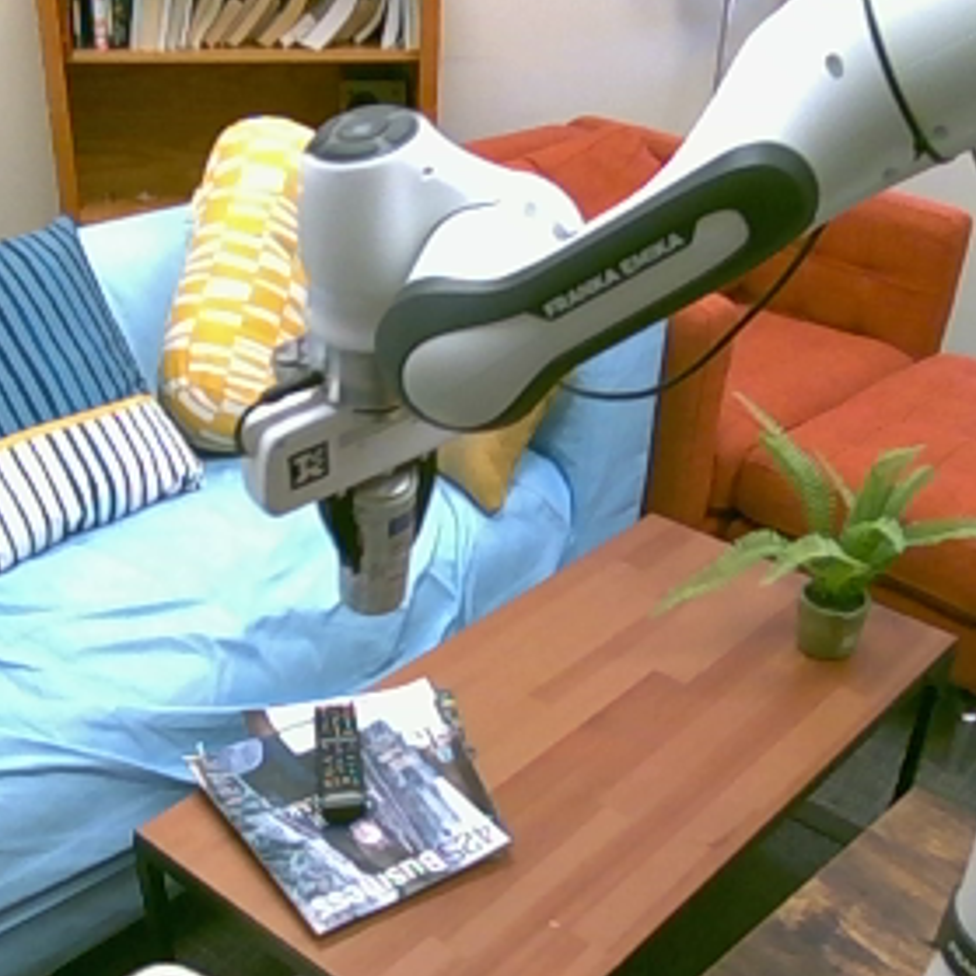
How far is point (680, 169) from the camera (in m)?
0.701
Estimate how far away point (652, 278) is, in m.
0.725
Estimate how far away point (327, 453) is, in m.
0.965
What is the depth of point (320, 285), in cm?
87.8
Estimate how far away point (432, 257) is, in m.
0.810
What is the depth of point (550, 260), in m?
0.735
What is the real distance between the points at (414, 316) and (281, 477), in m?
0.212
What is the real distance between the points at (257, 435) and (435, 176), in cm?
21.4
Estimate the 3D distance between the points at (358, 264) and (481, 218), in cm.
8.1
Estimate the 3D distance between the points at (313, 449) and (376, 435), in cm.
5.0
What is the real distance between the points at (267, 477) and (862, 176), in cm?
43.0
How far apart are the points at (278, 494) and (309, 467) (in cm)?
2.9
